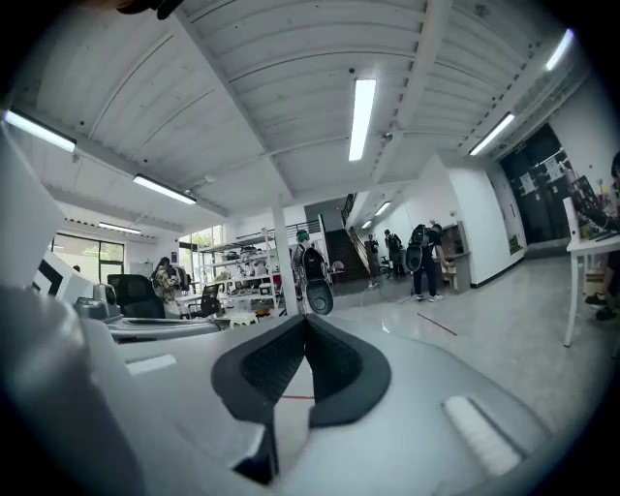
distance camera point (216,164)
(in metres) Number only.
2.058
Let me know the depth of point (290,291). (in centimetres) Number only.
322.3
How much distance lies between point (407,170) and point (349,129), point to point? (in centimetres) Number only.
219.6
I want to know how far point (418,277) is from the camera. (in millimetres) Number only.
2391
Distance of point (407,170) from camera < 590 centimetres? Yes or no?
yes
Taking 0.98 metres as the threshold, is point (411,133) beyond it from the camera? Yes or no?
yes
